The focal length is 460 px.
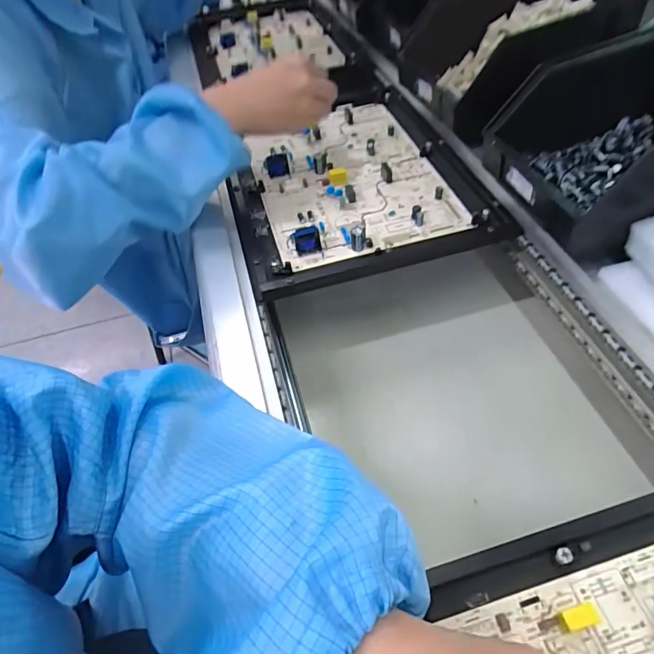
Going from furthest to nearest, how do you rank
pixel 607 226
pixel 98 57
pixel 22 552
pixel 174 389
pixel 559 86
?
pixel 98 57
pixel 559 86
pixel 607 226
pixel 174 389
pixel 22 552

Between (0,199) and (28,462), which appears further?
(0,199)

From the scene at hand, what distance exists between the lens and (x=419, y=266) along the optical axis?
0.482 meters

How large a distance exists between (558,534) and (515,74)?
0.429 m

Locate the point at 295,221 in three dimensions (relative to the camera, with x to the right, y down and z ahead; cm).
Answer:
(-3.4, -11.2, 49.2)

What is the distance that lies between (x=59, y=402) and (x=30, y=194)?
0.803 feet

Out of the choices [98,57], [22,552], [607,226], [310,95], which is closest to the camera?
[22,552]

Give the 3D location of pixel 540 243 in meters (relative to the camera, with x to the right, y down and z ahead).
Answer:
(0.205, -0.080, 0.445)

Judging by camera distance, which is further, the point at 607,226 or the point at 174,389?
the point at 607,226

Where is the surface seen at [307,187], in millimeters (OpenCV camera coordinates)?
(-22, -158, 523)

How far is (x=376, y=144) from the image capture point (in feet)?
1.850

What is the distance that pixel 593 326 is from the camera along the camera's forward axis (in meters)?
0.387

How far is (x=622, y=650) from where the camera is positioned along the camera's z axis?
245mm

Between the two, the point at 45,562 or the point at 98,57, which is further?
the point at 98,57

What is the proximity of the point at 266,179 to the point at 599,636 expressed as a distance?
19.67 inches

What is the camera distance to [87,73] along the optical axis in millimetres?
573

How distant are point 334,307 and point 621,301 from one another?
0.277 metres

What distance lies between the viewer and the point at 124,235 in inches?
17.01

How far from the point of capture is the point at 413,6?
27.14 inches

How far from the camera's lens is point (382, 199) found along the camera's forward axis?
1.656 feet

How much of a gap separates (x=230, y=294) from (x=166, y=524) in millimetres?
302

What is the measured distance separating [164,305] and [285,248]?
399mm

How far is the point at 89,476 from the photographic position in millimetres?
247
